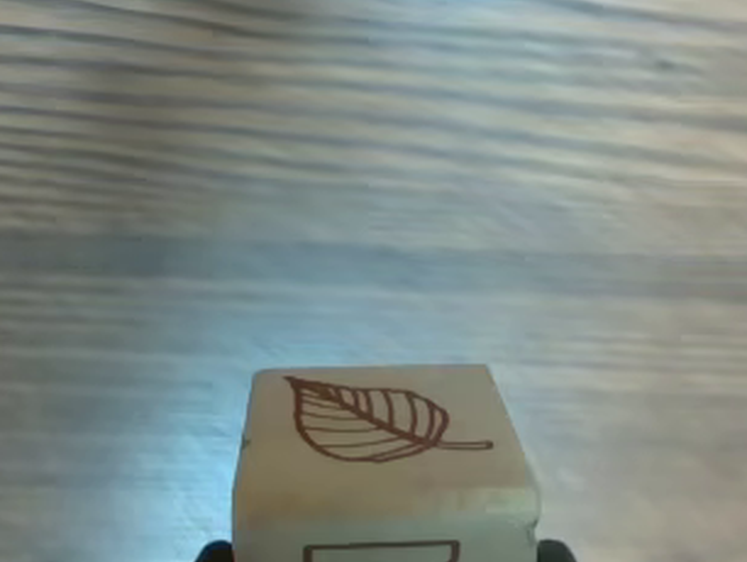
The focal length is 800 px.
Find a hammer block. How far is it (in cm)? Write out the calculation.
Position in the image: (382, 489)
Edges: (235, 547), (533, 540)
Size in the image = sqrt((533 - 235)**2 + (547 - 540)**2) = 298 px
Actual size ~ 3.0 cm
Distance from the camera = focal length * actual size / size in the image = 800 * 3.0 / 298 = 8.1 cm
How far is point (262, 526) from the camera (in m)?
0.080
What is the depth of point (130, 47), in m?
0.166
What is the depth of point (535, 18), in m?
0.171
